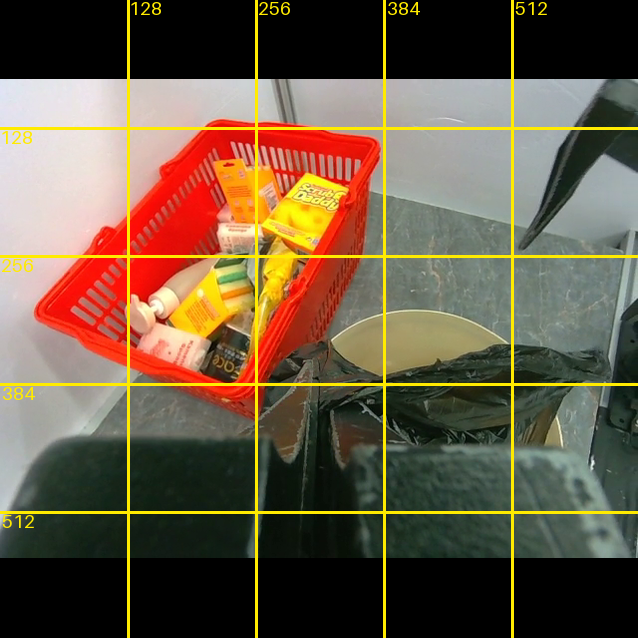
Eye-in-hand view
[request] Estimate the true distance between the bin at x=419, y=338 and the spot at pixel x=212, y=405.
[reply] 37.8 centimeters
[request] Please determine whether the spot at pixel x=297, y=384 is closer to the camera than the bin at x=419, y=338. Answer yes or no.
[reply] yes
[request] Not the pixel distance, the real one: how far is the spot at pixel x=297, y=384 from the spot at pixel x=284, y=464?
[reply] 7.4 centimeters
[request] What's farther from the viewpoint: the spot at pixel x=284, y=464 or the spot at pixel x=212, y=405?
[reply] the spot at pixel x=212, y=405
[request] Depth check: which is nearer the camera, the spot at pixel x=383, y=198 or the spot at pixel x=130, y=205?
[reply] the spot at pixel x=130, y=205
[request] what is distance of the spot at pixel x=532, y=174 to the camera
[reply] 73.1 centimeters
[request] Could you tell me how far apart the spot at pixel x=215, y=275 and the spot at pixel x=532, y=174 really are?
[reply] 61.3 centimeters
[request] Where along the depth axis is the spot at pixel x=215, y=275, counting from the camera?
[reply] 56.0 centimeters
